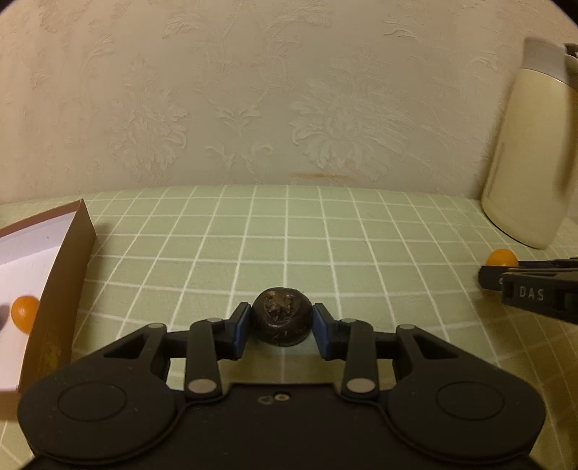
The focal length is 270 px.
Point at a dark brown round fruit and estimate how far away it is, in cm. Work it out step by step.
Position in the image: (282, 320)
Opposite edges: (282, 287), (282, 346)
Span in pixels = 346 − 287 = 59 px
Real span ≈ 3.3 cm
Depth = focal length × real span / span in pixels = 270 × 3.3 / 59 = 15.1 cm
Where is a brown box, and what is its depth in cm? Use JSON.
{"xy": [61, 289], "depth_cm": 15.2}
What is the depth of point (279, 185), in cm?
32.0
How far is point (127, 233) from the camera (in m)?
0.242
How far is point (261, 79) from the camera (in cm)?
26.8
